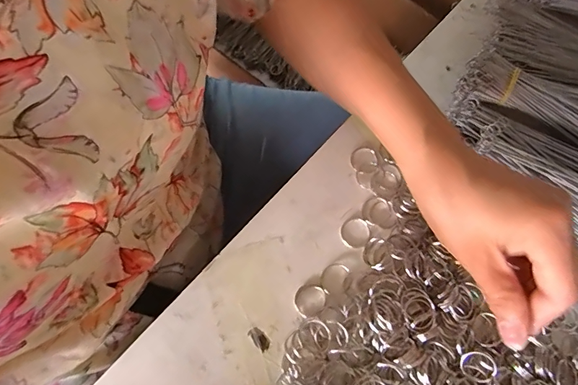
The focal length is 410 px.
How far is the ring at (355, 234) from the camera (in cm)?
33.2
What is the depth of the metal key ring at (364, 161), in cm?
35.2
